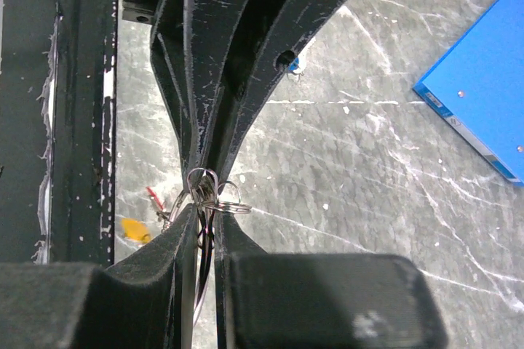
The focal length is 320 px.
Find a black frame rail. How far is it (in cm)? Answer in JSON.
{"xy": [52, 131], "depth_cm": 32.6}
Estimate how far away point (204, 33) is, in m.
0.106
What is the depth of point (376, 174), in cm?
34.8
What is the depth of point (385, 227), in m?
0.341
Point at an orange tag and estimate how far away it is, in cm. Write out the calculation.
Position in the image: (134, 230)
Endpoints: (121, 226), (148, 234)
Size in the image = sqrt((148 - 121)**2 + (234 - 226)**2) = 28 px
Physical size ~ 2.9 cm
Distance = focal length * physical size / size in the image = 320 * 2.9 / 28 = 33.1 cm
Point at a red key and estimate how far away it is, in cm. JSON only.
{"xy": [155, 197], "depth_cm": 32.8}
